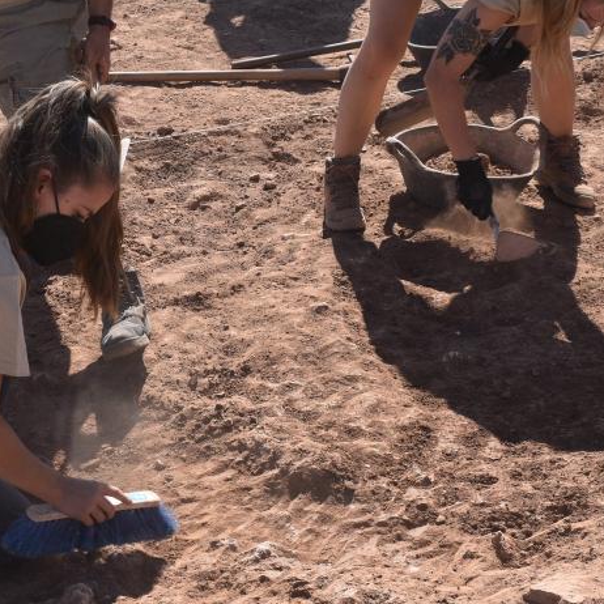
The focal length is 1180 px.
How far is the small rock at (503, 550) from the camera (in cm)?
281.8
